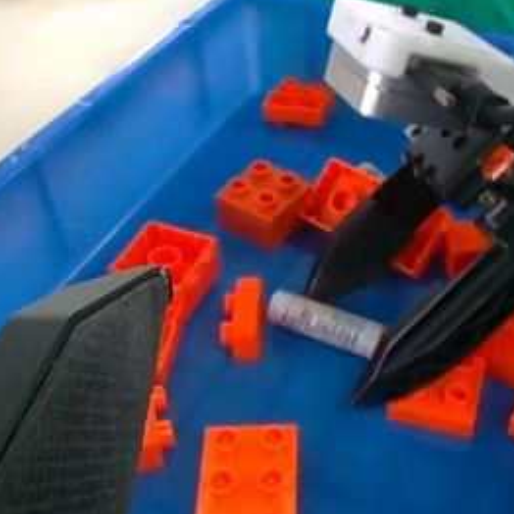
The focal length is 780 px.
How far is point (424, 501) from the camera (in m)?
0.234
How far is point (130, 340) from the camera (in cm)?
8.8
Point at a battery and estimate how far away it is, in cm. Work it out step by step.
Location: (291, 310)
Edges: (269, 304), (378, 342)
Apparent size = √((378 − 269)² + (342 − 304)²) = 115 px
Real size ≈ 4.2 cm
Depth = focal length × real size / apparent size = 780 × 4.2 / 115 = 28.5 cm
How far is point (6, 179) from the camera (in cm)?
25.9
